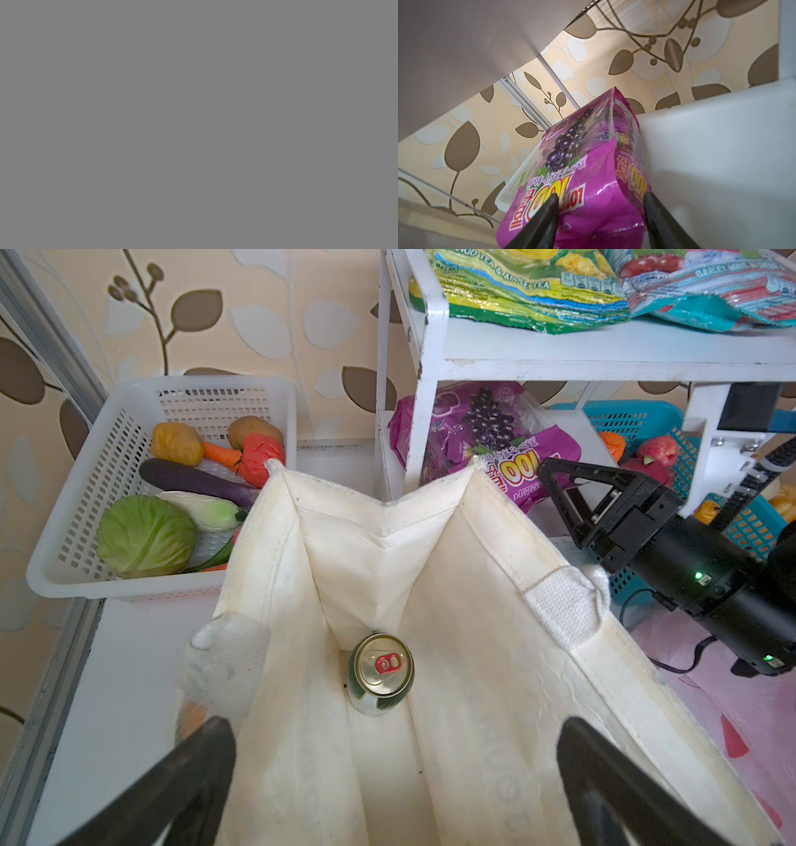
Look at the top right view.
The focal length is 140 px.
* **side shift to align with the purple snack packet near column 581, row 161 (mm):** left: 15
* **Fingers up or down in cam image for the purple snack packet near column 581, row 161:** up
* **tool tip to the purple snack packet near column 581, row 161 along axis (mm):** 24
